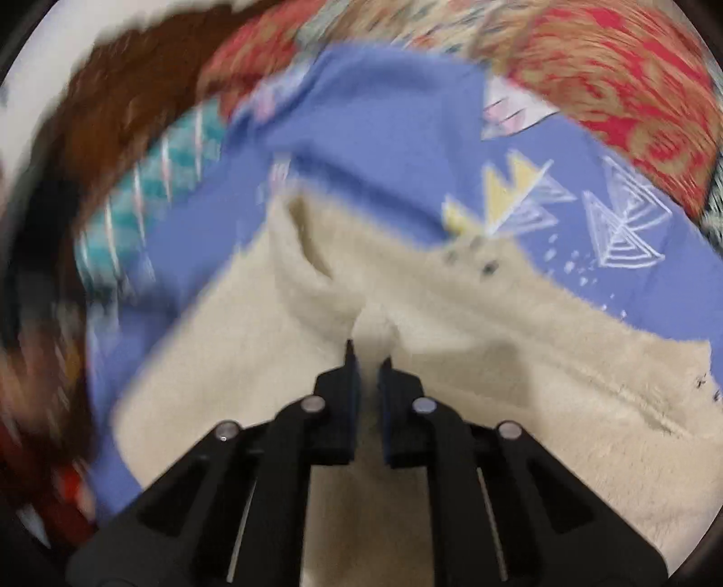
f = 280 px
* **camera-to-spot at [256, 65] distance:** 43.5 cm
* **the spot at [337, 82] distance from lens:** 32.6 cm
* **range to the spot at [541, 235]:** 16.2 cm
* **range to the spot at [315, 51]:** 38.7 cm
